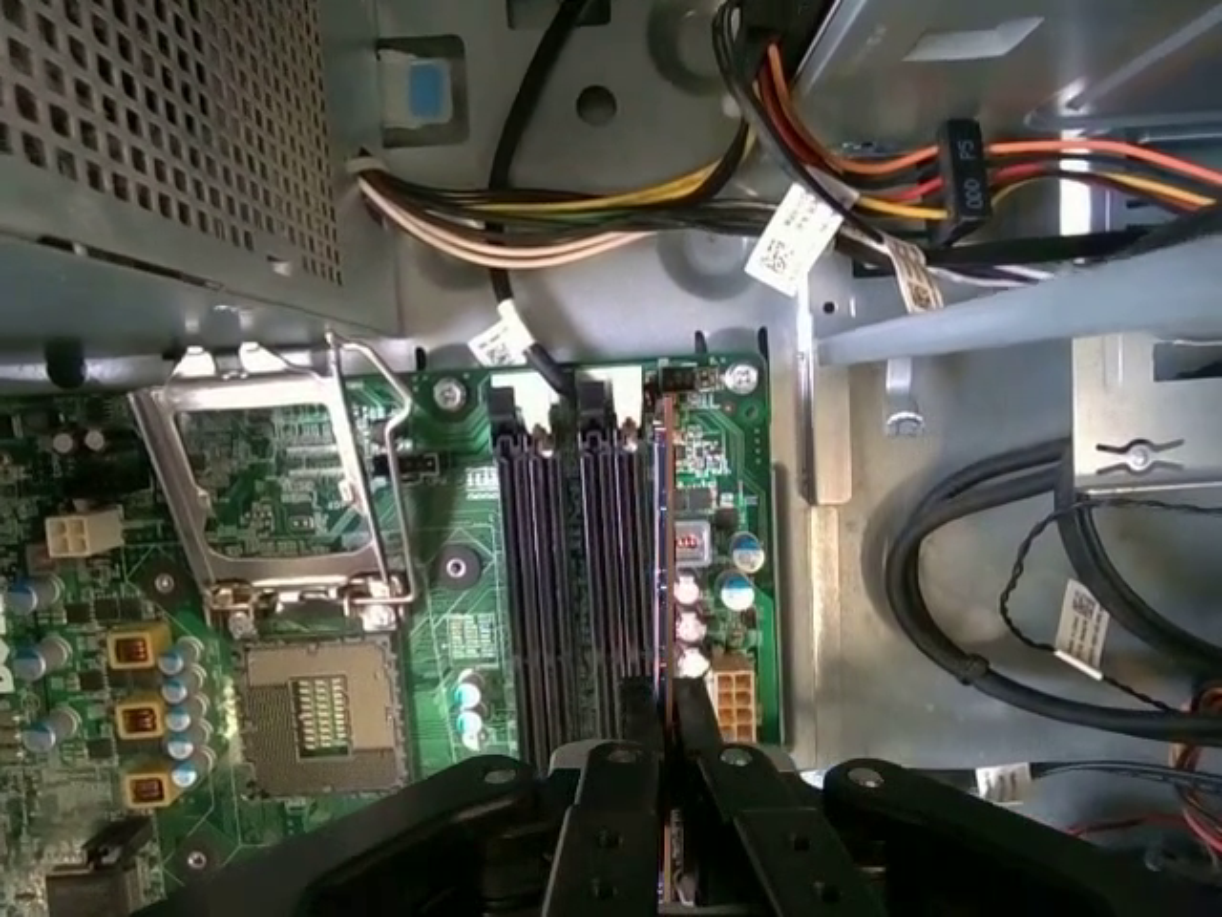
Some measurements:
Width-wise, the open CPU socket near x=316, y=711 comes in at 41 millimetres.
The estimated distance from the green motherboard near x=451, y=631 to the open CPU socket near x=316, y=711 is 41 millimetres.
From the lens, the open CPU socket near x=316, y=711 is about 193 millimetres away.
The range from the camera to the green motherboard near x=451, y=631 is 192 millimetres.
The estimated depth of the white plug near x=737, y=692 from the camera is 184 millimetres.
